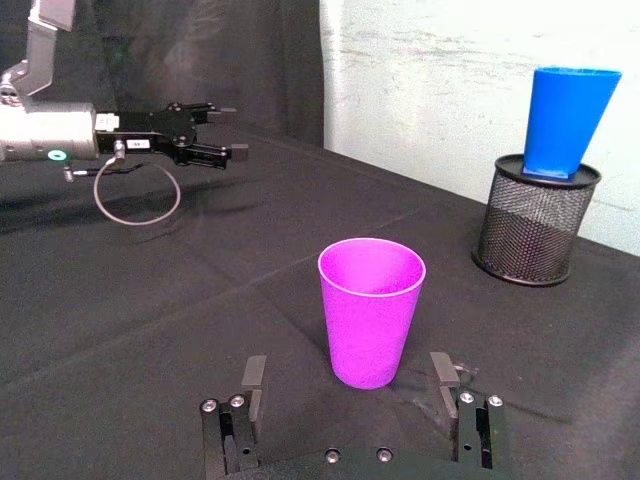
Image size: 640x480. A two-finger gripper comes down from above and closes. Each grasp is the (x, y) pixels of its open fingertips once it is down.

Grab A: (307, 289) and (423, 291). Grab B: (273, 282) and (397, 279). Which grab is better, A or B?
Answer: A

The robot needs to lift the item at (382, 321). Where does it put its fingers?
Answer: [[301, 296], [437, 309]]

